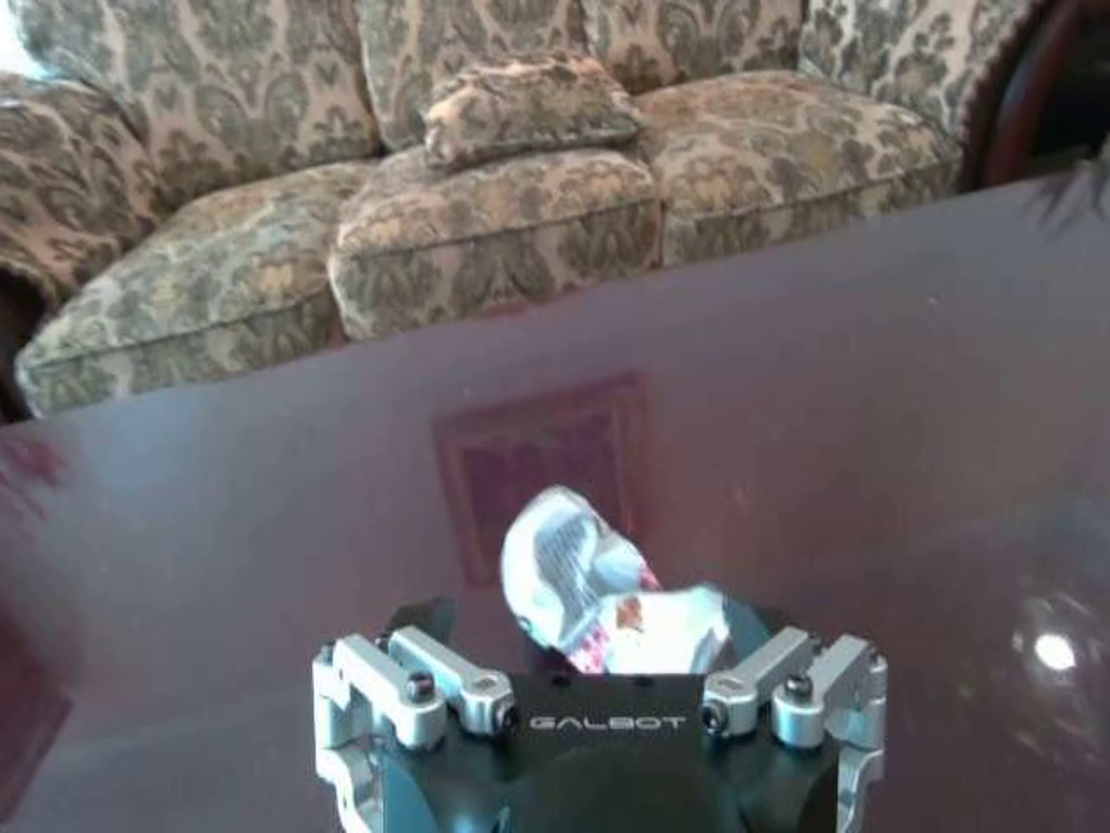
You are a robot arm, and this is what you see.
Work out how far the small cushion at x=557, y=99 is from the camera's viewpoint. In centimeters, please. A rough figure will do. 106 centimeters
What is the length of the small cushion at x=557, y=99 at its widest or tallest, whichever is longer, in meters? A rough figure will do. 0.38 meters
